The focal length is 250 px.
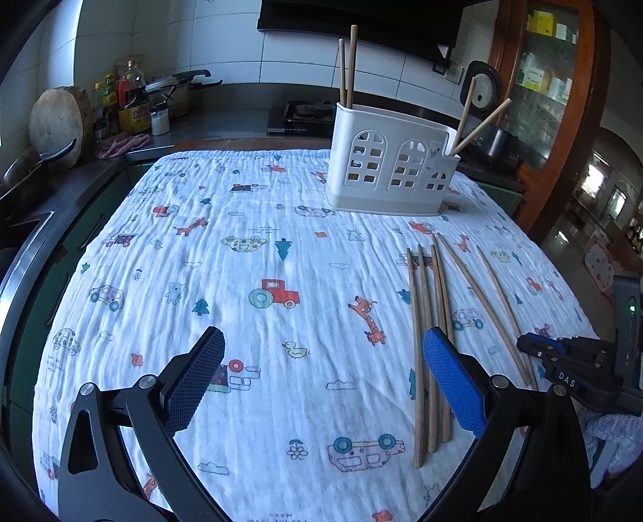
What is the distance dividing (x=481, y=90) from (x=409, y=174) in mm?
1125

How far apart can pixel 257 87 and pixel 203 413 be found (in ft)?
3.80

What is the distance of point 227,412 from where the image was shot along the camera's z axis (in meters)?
0.14

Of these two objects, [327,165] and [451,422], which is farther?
[327,165]

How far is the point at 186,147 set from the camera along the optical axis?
490 millimetres

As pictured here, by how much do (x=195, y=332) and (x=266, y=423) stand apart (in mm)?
96

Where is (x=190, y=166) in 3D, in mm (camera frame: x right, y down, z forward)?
(-260, -180, 406)

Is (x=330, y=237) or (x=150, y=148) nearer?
(x=330, y=237)

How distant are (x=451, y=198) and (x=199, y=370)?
51.3 cm

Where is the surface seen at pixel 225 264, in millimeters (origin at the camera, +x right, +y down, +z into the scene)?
(-102, 5, 242)

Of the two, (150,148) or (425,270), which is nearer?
(425,270)

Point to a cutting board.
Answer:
(56,125)

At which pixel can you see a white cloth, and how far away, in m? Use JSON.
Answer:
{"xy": [241, 281], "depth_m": 0.230}

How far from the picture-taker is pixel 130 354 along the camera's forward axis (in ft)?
0.49

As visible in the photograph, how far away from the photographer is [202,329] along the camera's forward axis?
0.19 m

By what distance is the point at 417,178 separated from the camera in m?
0.32

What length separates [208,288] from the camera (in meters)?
0.22

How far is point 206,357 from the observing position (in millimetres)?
89

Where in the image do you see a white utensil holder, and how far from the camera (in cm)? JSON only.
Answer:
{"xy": [392, 163], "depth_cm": 30.3}

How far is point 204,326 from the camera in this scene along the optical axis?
0.19 metres
